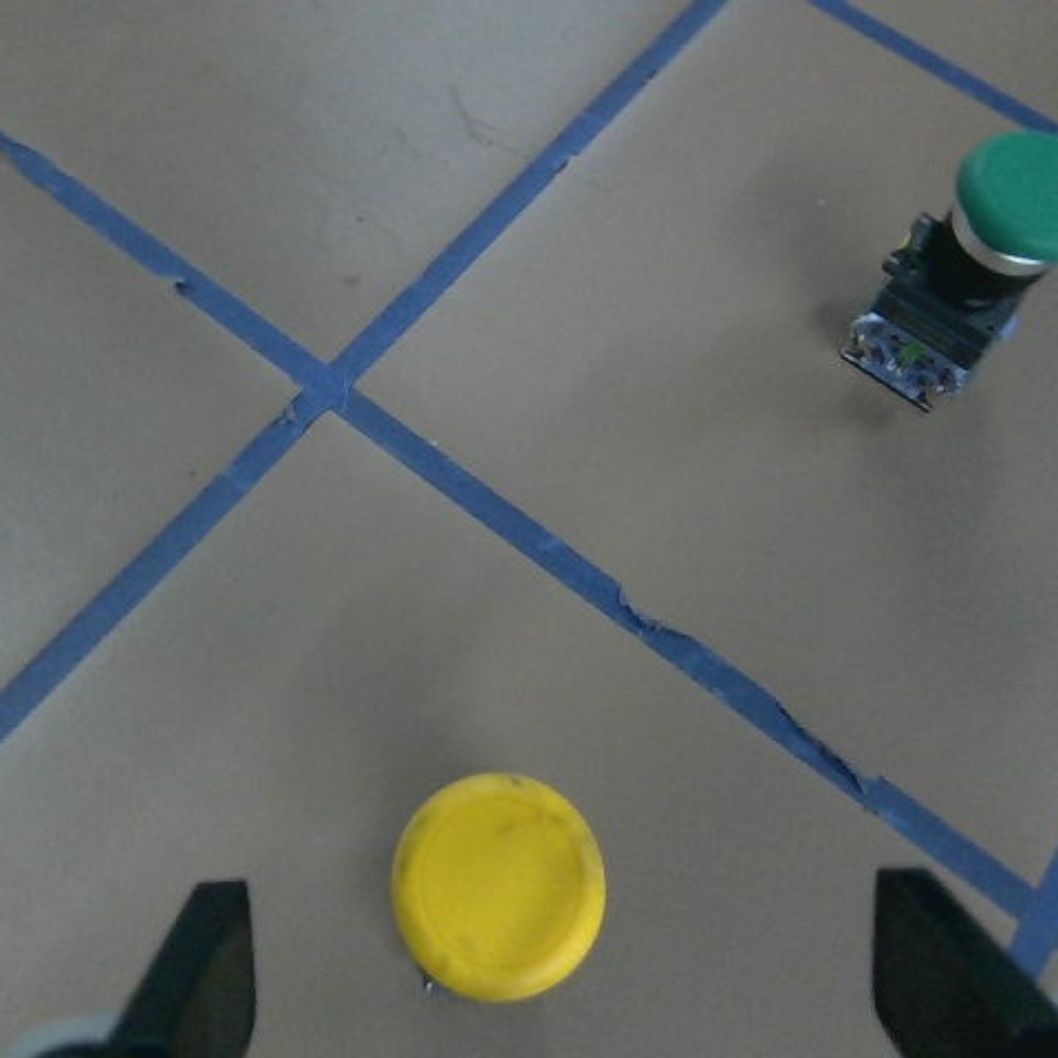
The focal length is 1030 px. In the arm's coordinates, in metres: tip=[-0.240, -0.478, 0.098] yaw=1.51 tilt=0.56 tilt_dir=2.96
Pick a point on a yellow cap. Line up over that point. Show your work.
Yellow cap: pixel (499, 869)
Where the gripper would land: (541, 910)
Offset right in the picture ≈ -0.007 m
Offset up in the picture ≈ 0.008 m
Picture right, in the arm's axes = (cos(yaw), sin(yaw)) = (cos(1.51), sin(1.51)) = (0.061, 0.998)
Picture up, in the arm's axes = (-sin(yaw), cos(yaw)) = (-0.998, 0.061)
Move = offset right · picture right + offset up · picture up = -0.007 · (0.061, 0.998) + 0.008 · (-0.998, 0.061) = (-0.008, -0.006) m
Goal = tip + move = (-0.240, -0.478) + (-0.008, -0.006) = (-0.248, -0.484) m
Length of the move = √((-0.008)² + (-0.006)²) = 0.010 m
Already lined up (within 0.02 m)? 0.010 < 0.02, so yes
